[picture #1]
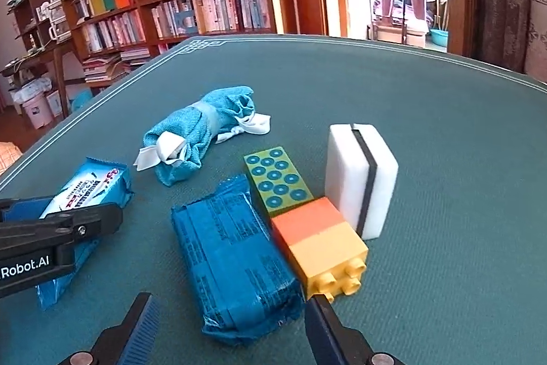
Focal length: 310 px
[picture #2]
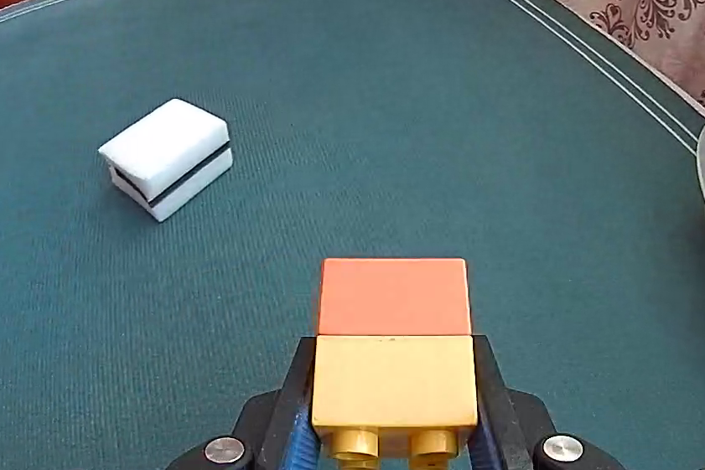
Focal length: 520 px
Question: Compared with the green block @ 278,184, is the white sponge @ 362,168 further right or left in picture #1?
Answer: right

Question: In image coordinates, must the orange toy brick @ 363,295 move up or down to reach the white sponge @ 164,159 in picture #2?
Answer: up

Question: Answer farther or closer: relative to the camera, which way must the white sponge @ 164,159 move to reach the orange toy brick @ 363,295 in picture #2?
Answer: closer

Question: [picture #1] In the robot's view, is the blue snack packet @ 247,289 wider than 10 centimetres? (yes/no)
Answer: no

